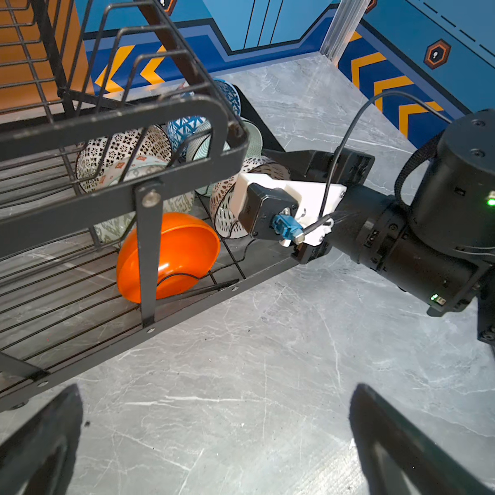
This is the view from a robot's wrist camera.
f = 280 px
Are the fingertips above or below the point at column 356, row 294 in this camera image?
below
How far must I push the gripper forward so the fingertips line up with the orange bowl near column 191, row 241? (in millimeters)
211 mm
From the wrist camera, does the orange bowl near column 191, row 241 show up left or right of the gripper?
left
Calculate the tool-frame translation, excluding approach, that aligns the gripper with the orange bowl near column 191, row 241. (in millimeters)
left 26 mm; down 48 mm
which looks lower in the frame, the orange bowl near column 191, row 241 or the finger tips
the finger tips
